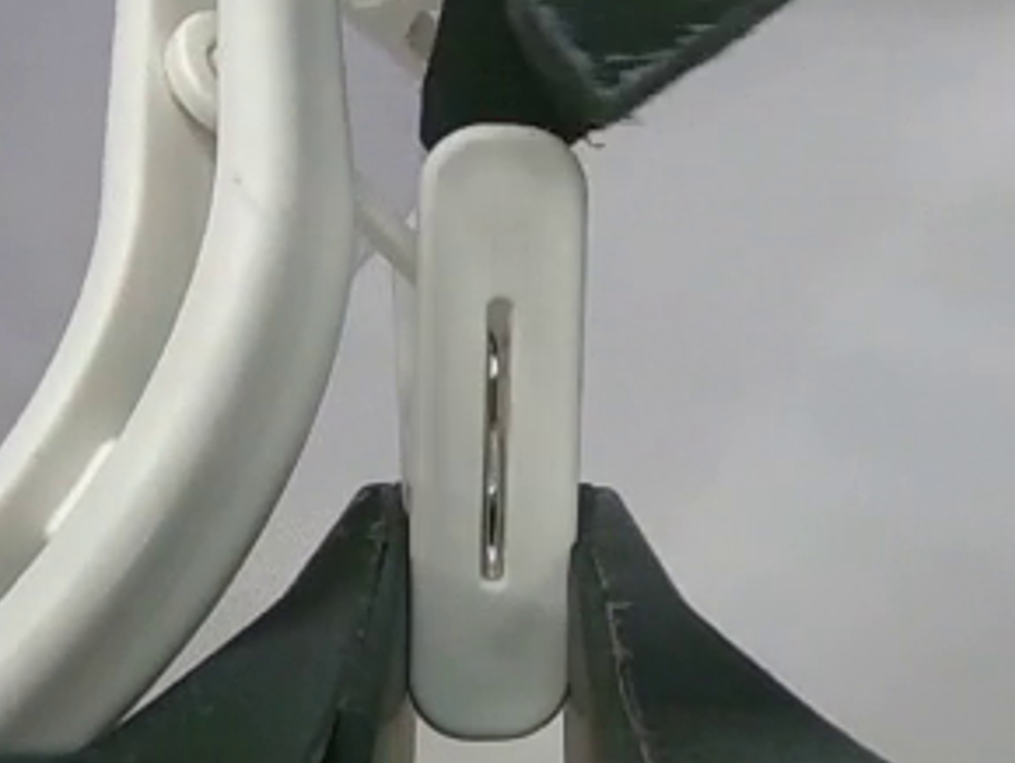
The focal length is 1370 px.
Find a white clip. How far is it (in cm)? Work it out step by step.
Pixel: (491, 449)
Edges: (484, 737), (502, 128)
Size in pixels = sqrt((502 - 484)^2 + (737 - 128)^2) = 609 px
Physical size ≈ 5.5 cm
Distance = focal length * physical size / size in pixels = 1370 * 5.5 / 609 = 12.4 cm
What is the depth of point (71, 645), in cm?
9.7
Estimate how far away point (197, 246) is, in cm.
12.0
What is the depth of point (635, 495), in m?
0.597
